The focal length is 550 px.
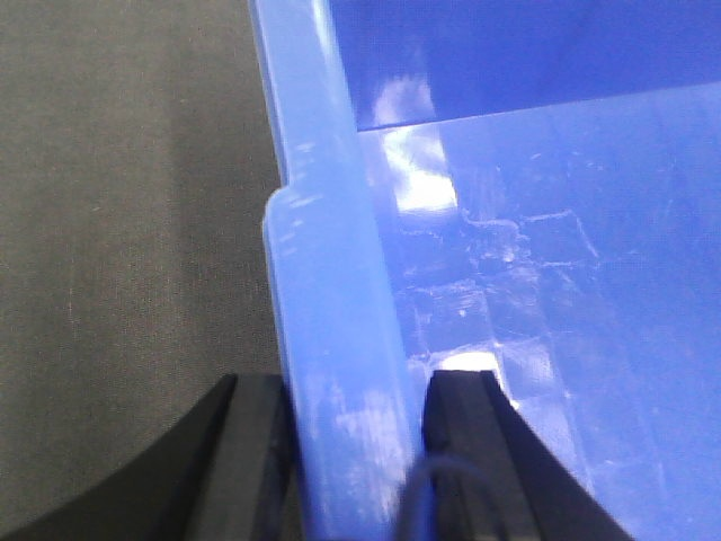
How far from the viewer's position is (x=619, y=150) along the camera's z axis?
0.31 meters

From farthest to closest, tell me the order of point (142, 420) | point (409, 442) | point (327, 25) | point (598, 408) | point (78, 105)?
point (78, 105) > point (142, 420) > point (598, 408) > point (327, 25) > point (409, 442)

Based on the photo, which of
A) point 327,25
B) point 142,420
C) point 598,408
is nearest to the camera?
point 327,25

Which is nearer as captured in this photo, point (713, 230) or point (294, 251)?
point (294, 251)

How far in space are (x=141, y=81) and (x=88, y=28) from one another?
0.08m

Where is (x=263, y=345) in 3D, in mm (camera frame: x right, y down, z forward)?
(-59, 69, 387)

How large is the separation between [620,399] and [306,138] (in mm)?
226

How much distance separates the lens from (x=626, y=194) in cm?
29.7

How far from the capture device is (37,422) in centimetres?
37.0

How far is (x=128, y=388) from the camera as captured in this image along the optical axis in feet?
1.27

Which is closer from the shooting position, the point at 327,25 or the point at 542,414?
the point at 327,25

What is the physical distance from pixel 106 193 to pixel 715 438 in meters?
0.44

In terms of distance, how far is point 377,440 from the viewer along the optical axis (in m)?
0.09

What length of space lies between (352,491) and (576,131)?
28.3cm

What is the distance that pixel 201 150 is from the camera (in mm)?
479

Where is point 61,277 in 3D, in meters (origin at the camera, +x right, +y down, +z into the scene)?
(-0.216, 0.023, 0.421)

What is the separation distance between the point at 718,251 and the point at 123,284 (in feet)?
1.26

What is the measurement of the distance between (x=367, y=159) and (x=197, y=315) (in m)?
0.19

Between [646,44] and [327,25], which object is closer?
[327,25]

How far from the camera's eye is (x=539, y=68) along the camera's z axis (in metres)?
0.28

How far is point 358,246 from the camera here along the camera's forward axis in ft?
0.34

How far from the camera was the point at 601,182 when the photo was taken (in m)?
0.30

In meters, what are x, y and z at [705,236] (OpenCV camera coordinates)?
(0.195, -0.006, 0.305)
